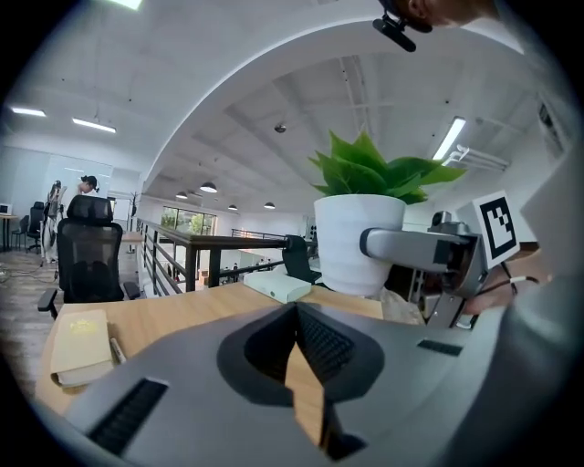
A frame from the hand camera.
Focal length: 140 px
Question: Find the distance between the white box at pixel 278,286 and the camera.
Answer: I'd estimate 64.0 centimeters.

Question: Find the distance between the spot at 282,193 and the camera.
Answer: I'd estimate 668.3 centimeters.

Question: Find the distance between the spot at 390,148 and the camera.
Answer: I'd estimate 256.2 centimeters.

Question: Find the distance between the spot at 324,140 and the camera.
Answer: I'd estimate 308.3 centimeters.

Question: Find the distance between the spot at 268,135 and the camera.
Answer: I'd estimate 316.3 centimeters.

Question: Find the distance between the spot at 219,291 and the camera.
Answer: I'd estimate 61.3 centimeters.

